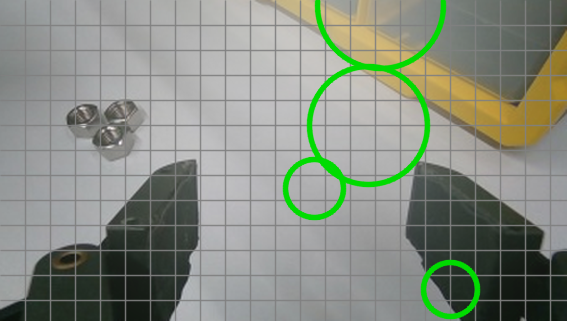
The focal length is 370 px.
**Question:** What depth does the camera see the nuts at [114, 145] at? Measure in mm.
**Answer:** 223 mm, roughly.

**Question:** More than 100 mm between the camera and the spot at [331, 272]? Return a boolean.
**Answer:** true

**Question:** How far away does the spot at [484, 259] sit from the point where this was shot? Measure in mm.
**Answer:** Depth: 74 mm.

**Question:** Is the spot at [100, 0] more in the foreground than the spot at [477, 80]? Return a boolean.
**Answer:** false

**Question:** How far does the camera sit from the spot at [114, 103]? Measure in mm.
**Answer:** 243 mm.

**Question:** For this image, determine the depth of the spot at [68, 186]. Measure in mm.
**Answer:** 219 mm or so.

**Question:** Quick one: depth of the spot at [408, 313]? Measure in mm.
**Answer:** 166 mm.

